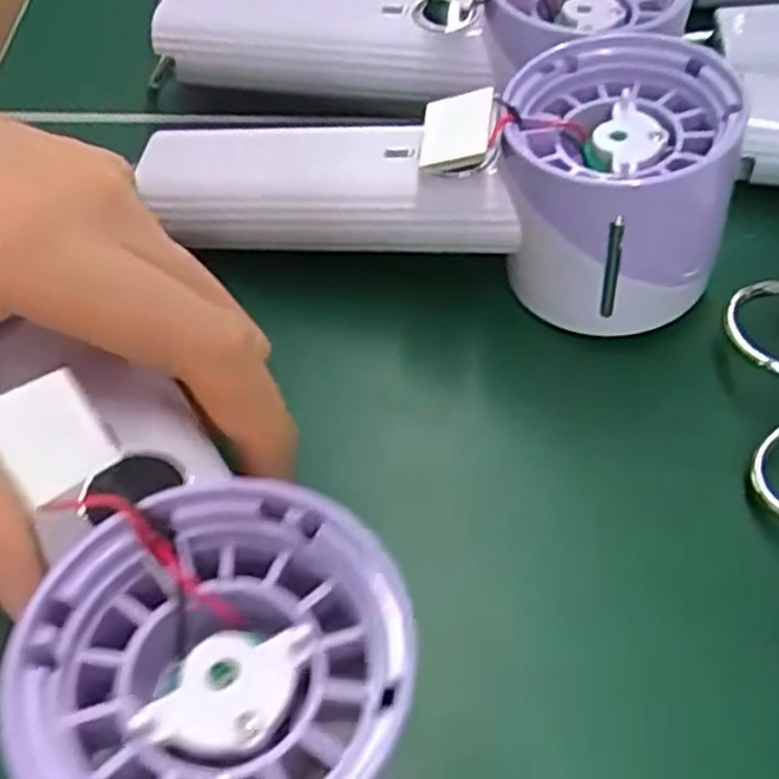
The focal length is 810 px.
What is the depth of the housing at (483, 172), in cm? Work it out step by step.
Edges: (148, 140), (713, 269)
True span ≈ 18.2 cm
Span in the image = √((713 - 148)² + (269 - 140)²) = 580 px
Depth = focal length × true span / span in the image = 810 × 18.2 / 580 = 25.4 cm
